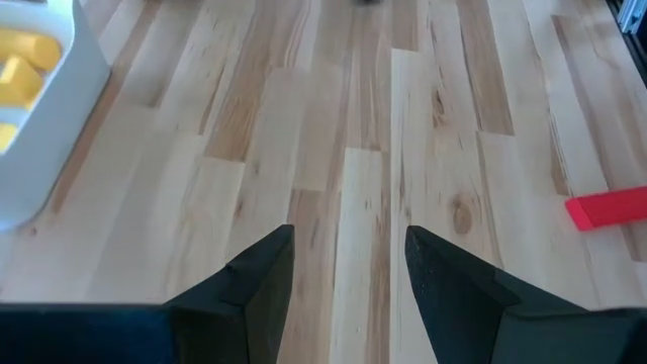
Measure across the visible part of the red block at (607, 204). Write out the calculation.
Physical size ≈ 3.0 cm
Opposite edges: (605, 193), (611, 225)
Size in the image = √((611 - 605)² + (225 - 193)²) = 33 px
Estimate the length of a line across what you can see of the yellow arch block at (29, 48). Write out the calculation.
Physical size ≈ 2.4 cm
Opposite edges: (27, 60), (32, 33)
Size in the image = √((32 - 27)² + (60 - 33)²) = 27 px
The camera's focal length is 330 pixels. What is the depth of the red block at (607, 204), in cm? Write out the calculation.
Depth = focal length · physical size / size in the image = 330 · 3.0 / 33 = 30.0 cm
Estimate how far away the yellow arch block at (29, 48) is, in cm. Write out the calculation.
Depth = focal length · physical size / size in the image = 330 · 2.4 / 27 = 29.3 cm
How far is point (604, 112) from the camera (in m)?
0.37
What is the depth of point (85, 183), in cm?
27.0
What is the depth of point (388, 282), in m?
0.26
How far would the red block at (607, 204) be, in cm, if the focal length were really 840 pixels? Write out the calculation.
Depth = focal length · physical size / size in the image = 840 · 3.0 / 33 = 76.4 cm
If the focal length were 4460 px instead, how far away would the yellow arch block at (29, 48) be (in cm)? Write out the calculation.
Depth = focal length · physical size / size in the image = 4460 · 2.4 / 27 = 396.4 cm
